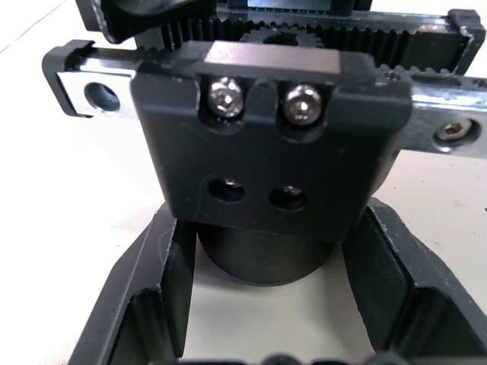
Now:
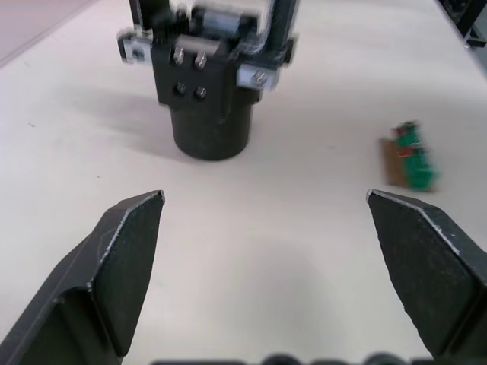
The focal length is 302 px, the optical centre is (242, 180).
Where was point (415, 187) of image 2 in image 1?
out of view
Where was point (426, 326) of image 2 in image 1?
on the gripper
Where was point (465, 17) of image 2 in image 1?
out of view
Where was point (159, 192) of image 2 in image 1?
on the gripper
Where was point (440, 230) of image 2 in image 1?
on the gripper
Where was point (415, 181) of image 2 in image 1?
out of view
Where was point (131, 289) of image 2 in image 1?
on the gripper
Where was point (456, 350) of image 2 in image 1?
on the gripper
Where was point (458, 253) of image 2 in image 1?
on the gripper
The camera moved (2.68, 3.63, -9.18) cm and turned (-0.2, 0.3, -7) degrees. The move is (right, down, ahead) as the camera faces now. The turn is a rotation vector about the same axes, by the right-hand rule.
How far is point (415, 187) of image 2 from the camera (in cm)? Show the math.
Same point in image 1: out of view, so can't triangulate
Depth ≈ 17.2 cm
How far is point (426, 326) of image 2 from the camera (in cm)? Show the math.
Same point in image 1: it moves with the camera, so can't triangulate
Depth ≈ 7.2 cm
